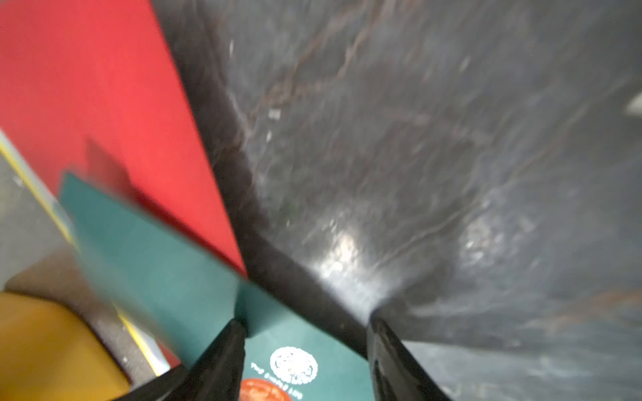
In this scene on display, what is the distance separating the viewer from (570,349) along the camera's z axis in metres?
0.07

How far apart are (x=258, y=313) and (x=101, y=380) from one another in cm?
24.4

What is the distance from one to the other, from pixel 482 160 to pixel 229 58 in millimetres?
79

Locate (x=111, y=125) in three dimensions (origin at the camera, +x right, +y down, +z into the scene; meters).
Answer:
(-0.082, -0.029, 0.093)

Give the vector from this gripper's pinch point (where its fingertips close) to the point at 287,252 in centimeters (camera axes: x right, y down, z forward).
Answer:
(-1.1, -3.0, 0.0)

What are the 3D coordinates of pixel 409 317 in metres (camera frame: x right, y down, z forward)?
(0.038, 0.042, 0.088)

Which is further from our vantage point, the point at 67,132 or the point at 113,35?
the point at 67,132

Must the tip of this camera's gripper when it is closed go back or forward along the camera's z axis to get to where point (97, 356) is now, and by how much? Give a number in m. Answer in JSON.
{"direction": "forward", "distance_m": 0.123}

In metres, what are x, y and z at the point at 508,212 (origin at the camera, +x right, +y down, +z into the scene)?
(0.055, 0.003, 0.062)

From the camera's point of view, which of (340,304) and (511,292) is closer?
(511,292)

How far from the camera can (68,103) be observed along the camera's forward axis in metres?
0.10

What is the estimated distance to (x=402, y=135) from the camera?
0.208 feet

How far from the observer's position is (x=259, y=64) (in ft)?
0.23

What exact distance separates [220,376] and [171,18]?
0.345ft

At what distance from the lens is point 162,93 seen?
79 millimetres

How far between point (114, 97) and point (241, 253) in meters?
0.08

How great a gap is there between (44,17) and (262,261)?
0.12 m

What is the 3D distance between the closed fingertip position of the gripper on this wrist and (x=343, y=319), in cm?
1.5

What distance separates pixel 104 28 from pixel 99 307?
0.21 meters

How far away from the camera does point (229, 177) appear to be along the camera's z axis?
9.0 centimetres

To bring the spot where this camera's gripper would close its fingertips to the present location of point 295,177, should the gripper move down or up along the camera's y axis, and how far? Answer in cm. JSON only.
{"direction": "up", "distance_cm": 5.8}

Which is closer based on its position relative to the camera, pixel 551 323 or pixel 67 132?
pixel 551 323

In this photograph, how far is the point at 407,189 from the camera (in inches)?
2.70

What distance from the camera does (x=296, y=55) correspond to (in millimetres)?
64

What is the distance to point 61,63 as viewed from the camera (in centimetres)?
8.9
